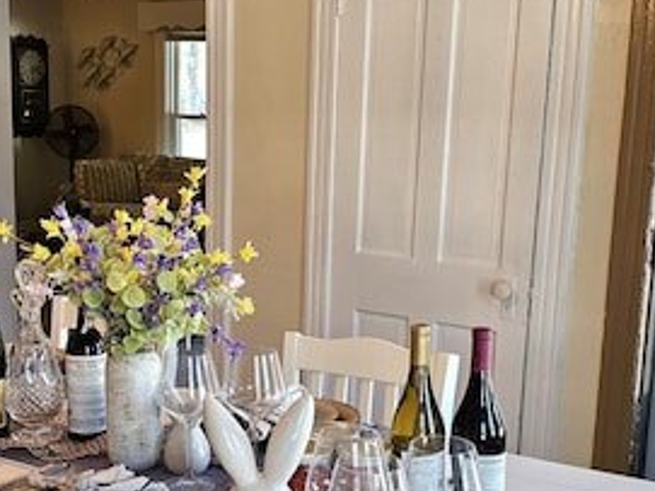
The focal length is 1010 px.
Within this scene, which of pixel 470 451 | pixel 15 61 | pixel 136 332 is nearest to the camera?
pixel 470 451

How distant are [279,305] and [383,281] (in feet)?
1.60

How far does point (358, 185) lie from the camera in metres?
3.72

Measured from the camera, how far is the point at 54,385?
199 centimetres

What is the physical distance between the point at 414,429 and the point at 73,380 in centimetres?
65

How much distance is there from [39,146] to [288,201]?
5582 millimetres

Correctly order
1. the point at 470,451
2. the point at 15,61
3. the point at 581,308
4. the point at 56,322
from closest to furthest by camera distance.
the point at 470,451 < the point at 56,322 < the point at 581,308 < the point at 15,61

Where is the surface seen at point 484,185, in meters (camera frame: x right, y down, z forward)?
(0.53, -0.20, 3.46)

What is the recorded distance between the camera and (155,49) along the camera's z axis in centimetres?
866

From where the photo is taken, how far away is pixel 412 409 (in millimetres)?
1765

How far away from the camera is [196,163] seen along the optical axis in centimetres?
834

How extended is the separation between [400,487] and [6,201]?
4.15 meters

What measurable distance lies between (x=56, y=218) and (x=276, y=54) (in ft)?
7.29

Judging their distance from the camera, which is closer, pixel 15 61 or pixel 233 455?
pixel 233 455

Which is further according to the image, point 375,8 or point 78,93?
point 78,93

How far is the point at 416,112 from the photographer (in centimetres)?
357

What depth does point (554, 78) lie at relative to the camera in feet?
10.8

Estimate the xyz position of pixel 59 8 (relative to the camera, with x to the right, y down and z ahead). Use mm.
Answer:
(-2357, -2068, 8929)

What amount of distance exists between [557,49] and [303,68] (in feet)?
3.16

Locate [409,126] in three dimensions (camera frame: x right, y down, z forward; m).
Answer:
(0.28, -0.41, 3.59)

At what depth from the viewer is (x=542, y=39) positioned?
331 cm

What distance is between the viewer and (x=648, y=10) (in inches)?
123

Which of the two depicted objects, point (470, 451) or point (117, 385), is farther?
point (117, 385)
